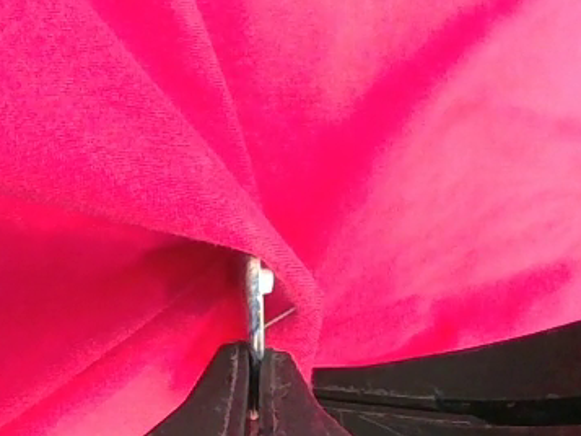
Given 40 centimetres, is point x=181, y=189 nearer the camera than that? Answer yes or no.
yes
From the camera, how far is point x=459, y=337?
31.3 centimetres
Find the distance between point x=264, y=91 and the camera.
23.1 centimetres
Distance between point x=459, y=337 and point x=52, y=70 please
22.3 centimetres
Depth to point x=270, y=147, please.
23.2 centimetres
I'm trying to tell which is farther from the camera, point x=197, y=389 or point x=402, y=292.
point x=402, y=292
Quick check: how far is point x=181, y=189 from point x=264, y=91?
8.1 centimetres
